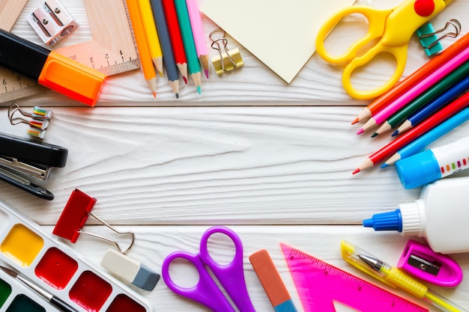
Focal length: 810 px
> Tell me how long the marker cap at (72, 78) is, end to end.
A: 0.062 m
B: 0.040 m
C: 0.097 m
B: 0.040 m
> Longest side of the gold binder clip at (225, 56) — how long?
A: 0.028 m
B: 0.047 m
A: 0.028 m
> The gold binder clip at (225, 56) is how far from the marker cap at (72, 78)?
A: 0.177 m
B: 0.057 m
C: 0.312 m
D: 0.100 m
D: 0.100 m
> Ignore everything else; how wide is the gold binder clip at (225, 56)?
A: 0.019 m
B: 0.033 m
A: 0.019 m
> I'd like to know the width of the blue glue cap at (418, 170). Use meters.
0.020 m
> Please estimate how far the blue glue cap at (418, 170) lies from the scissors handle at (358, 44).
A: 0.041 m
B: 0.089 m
B: 0.089 m
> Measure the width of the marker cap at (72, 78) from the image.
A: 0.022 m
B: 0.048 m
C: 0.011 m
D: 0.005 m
A: 0.022 m
